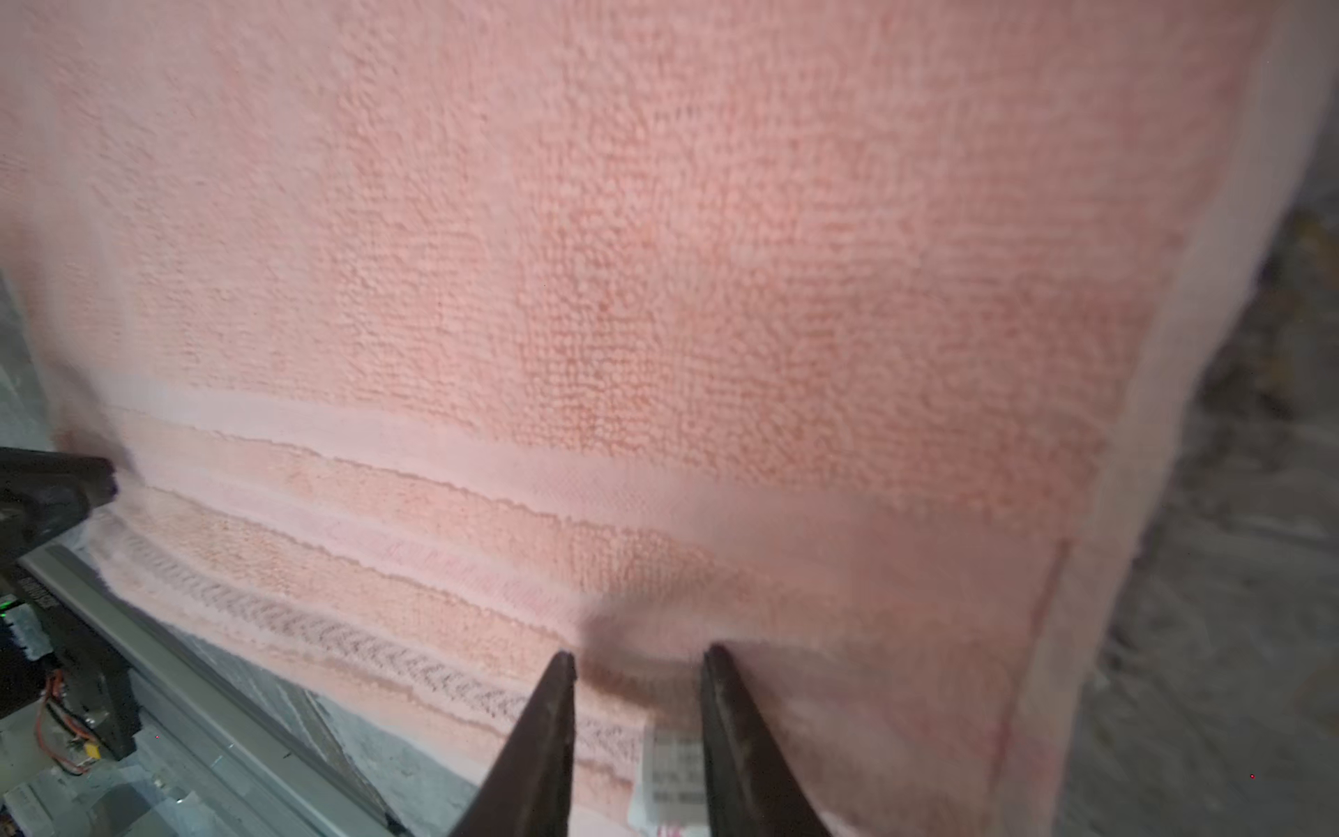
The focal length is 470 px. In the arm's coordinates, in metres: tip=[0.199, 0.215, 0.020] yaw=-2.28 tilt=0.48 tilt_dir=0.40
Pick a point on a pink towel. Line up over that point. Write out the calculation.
Pink towel: pixel (639, 329)
Where the gripper would land: (643, 665)
Offset right in the image ≈ 0.001 m
Offset up in the image ≈ 0.066 m
Image right, in the arm's axes = (cos(yaw), sin(yaw)) = (cos(-2.28), sin(-2.28)) = (-0.651, -0.759)
Image up, in the arm's axes = (-sin(yaw), cos(yaw)) = (0.759, -0.651)
Move = offset right * image right + offset up * image up = 0.001 * (-0.651, -0.759) + 0.066 * (0.759, -0.651) = (0.049, -0.044) m
Goal = tip + move = (0.199, 0.215) + (0.049, -0.044) = (0.248, 0.171) m
Length of the move = sqrt(0.049^2 + (-0.044)^2) = 0.066 m
Already lined up (within 0.02 m)? 0.066 >= 0.02, so no
